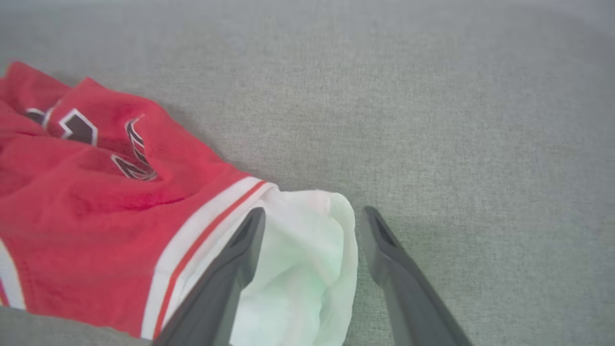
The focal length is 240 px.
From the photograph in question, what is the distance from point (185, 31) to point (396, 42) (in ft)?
0.69

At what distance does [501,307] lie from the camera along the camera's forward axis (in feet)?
0.48

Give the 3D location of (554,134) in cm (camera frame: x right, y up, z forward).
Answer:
(19.9, 3.1, 18.4)

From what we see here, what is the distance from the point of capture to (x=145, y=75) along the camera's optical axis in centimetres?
21.8

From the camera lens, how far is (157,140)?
151 mm

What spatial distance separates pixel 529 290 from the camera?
15.0 centimetres

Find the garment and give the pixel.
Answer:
[95,206]

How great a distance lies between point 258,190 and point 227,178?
2.1 cm

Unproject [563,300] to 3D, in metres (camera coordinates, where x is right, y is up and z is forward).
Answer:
(0.169, -0.084, 0.147)

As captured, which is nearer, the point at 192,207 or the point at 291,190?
the point at 192,207

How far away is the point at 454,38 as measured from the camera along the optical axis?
222mm

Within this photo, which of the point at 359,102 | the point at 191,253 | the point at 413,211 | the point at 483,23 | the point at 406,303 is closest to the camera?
the point at 406,303

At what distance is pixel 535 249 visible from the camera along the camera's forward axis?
0.514 feet

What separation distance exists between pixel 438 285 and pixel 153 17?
0.37 m

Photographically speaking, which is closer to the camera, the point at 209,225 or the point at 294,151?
the point at 209,225

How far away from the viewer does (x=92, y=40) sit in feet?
0.80

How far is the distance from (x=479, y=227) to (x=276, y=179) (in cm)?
14.7

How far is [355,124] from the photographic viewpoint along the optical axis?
0.623ft
